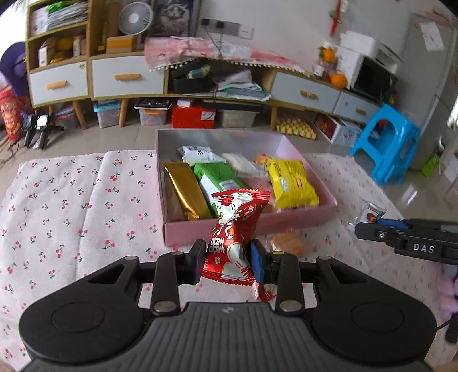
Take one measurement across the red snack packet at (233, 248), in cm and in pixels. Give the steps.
Actual size ≈ 7.1 cm
Edges: (229, 283), (241, 189)
Apparent size = √((241 − 229)² + (283 − 189)²) = 95 px
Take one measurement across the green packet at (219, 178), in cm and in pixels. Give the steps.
Actual size ≈ 5.0 cm
Edges: (203, 193), (231, 169)
Apparent size = √((231 − 203)² + (193 − 169)²) = 37 px
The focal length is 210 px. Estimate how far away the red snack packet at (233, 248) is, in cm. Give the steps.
Distance = focal length × actual size ÷ apparent size = 210 × 7.1 ÷ 95 = 15.7 cm
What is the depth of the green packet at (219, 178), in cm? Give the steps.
Distance = focal length × actual size ÷ apparent size = 210 × 5.0 ÷ 37 = 28.4 cm
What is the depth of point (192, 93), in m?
0.948
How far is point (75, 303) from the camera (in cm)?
5.0
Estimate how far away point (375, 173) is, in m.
1.120
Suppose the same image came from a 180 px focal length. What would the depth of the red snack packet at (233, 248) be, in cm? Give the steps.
Distance = focal length × actual size ÷ apparent size = 180 × 7.1 ÷ 95 = 13.5 cm
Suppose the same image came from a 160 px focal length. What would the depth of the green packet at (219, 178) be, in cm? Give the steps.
Distance = focal length × actual size ÷ apparent size = 160 × 5.0 ÷ 37 = 21.6 cm
